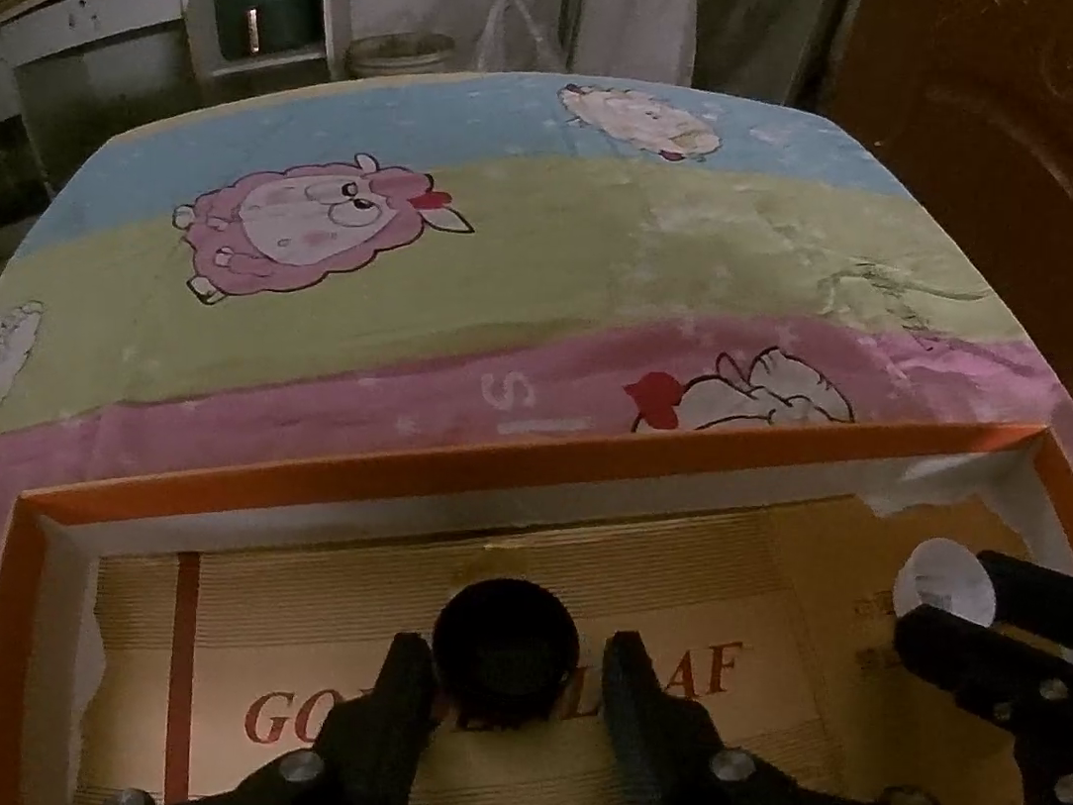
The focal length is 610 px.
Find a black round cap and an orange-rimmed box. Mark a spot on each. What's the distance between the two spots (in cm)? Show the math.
Black round cap: at (504, 639), depth ≈ 13.0 cm
Orange-rimmed box: at (429, 483), depth ≈ 12.8 cm
Difference in the image plane ≈ 3.7 cm
Depth difference = 13.0 - 12.8 = 0.2 cm
Total distance = √(difference in the image plane² + depth difference²) = √(3.7² + 0.2²) = 3.7 cm
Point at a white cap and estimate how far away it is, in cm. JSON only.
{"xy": [943, 582], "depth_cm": 13.5}
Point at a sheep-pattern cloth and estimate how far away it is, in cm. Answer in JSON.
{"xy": [529, 276], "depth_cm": 20.5}
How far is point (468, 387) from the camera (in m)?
0.175
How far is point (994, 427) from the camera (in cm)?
14.3
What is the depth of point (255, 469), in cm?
11.7
